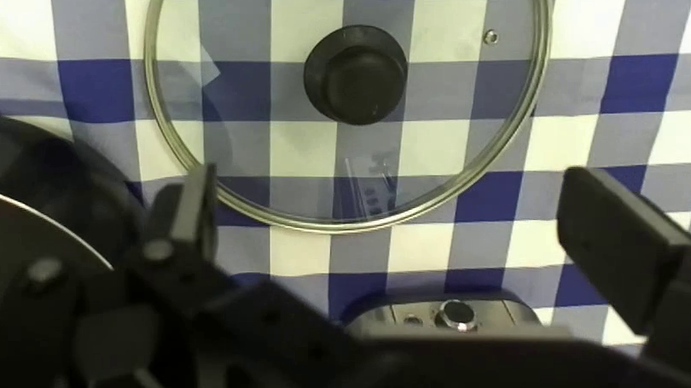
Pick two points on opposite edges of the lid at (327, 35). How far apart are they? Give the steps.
Real span ≈ 24.6 cm
Endpoints: (147, 27), (547, 46)
Apparent span = √((547 − 147)² + (46 − 27)²) = 400 px
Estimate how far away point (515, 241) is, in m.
0.453
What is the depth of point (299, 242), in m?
0.443
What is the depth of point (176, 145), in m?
0.402
